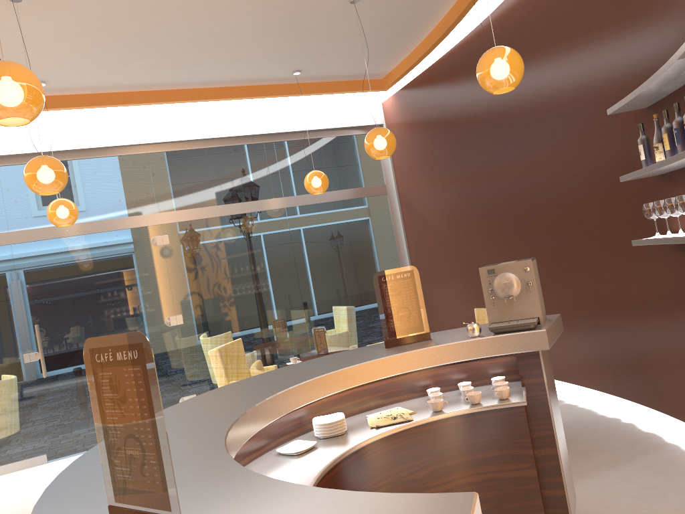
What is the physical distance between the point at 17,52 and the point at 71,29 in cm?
67

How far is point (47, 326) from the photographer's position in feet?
22.3

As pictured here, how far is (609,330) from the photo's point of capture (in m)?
4.92

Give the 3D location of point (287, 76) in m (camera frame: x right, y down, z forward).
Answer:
(-0.68, -2.21, 7.28)

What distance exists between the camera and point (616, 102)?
4238 millimetres

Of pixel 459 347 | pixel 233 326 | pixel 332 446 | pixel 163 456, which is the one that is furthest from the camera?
pixel 233 326

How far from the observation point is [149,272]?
7241mm

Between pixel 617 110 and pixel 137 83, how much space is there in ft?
16.5

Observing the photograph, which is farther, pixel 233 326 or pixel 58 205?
pixel 233 326

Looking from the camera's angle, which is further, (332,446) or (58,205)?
(58,205)

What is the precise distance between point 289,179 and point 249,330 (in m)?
2.09

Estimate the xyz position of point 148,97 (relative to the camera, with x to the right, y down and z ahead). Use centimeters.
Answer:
(-225, -186, 690)

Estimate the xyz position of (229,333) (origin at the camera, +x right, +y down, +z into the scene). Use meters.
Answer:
(-1.44, 0.97, 7.54)

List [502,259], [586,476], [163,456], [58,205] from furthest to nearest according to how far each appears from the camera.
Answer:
[502,259]
[58,205]
[586,476]
[163,456]

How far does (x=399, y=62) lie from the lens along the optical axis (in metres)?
7.51

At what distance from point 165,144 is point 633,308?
5.61 meters

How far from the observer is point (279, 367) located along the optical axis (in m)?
7.74

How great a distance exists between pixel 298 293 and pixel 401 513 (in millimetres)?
6855

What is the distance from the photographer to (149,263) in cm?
725

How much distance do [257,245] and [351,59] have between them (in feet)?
8.57

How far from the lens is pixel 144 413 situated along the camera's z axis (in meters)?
1.21

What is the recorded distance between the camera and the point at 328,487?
7.59 ft

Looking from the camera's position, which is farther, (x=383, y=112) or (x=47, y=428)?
(x=383, y=112)
